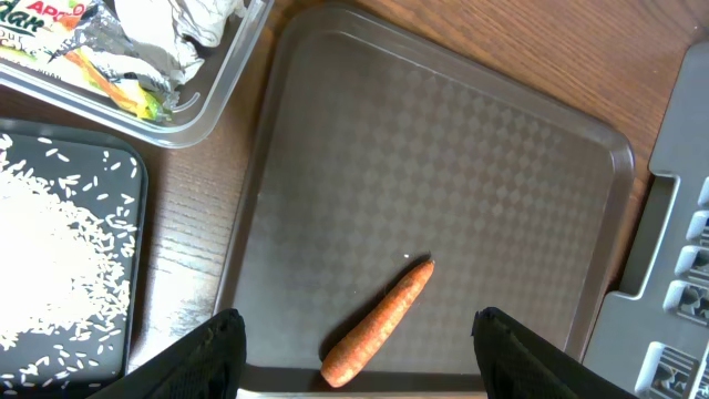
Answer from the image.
Input: distance camera the spot at pixel column 283, row 60
Report lengths in inches.
Output: 10.3
Input: From where the camera is, is the spot at pixel column 321, row 41 the more distant one compared to the spot at pixel column 211, row 33? True or false?
Output: true
Input: Give me the depth of the spot at pixel column 61, row 268. Report lengths in inches.
Output: 9.0
